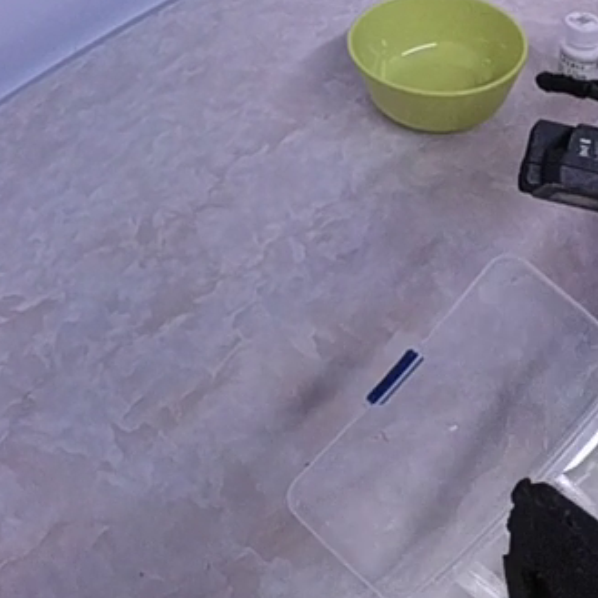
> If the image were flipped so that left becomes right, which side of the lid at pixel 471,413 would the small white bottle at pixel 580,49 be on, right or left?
left
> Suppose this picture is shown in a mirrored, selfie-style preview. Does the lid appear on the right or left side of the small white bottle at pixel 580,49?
right
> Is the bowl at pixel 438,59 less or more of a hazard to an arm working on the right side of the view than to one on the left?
more
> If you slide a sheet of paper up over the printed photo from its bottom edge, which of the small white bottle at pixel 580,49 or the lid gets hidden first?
the lid
